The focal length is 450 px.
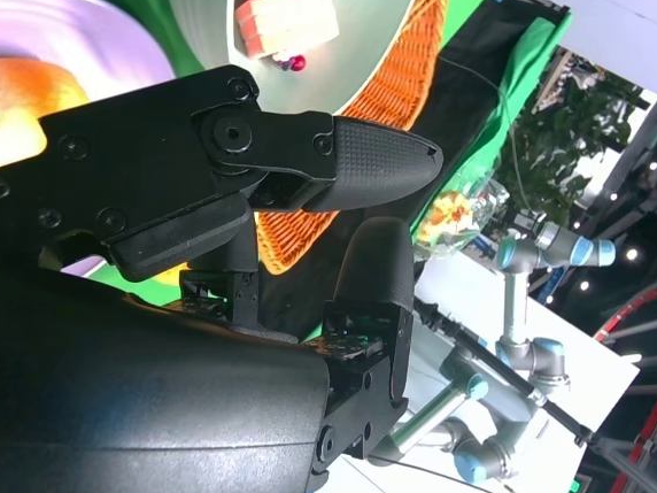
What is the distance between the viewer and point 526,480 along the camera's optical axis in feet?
5.209

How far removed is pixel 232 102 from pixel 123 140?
0.020m

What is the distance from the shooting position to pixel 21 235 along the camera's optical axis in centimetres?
6.4

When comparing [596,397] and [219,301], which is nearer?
[219,301]

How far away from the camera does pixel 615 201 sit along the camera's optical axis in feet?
16.098

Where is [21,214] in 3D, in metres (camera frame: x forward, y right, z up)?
(0.064, -0.044, 0.005)

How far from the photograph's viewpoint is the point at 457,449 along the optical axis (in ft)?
4.909

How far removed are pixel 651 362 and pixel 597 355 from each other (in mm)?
3191

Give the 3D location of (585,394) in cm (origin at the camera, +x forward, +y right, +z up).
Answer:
(172.1, 101.1, -58.4)

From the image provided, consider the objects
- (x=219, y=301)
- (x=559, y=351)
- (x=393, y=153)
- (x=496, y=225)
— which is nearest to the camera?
(x=393, y=153)

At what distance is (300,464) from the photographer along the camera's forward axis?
0.073 metres

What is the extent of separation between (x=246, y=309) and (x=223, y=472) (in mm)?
77

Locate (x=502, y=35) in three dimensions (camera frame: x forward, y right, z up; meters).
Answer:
(1.047, 0.416, 0.506)

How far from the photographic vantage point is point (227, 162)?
7.8 cm

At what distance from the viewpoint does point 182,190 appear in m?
0.074

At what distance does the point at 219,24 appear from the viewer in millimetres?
209

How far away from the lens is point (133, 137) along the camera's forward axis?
0.072 metres

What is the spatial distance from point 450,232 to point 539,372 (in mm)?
824

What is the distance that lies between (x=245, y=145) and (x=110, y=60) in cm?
23.0

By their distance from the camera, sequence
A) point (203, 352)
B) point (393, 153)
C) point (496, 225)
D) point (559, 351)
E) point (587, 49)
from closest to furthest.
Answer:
point (203, 352) → point (393, 153) → point (496, 225) → point (559, 351) → point (587, 49)

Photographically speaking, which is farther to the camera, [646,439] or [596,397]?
[646,439]

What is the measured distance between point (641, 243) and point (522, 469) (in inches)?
174.40

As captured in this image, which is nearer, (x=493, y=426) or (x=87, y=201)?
(x=87, y=201)
